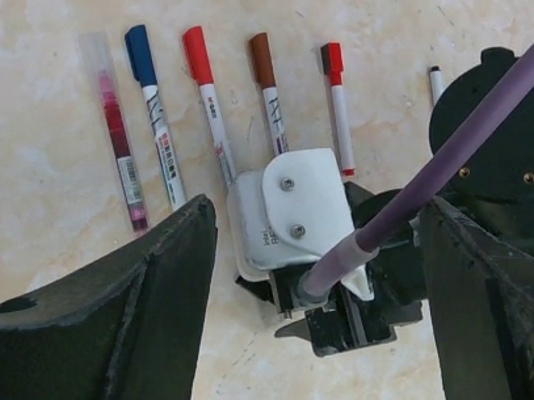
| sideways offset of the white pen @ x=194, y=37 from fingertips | left by 9 centimeters |
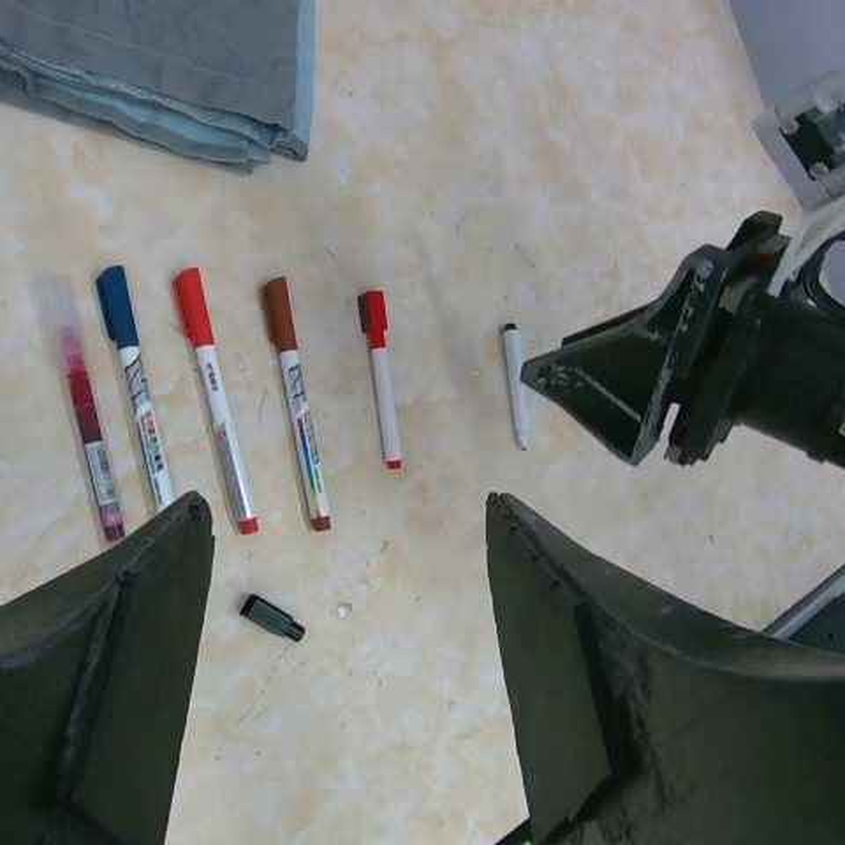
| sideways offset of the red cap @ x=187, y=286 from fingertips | left by 9 centimeters |
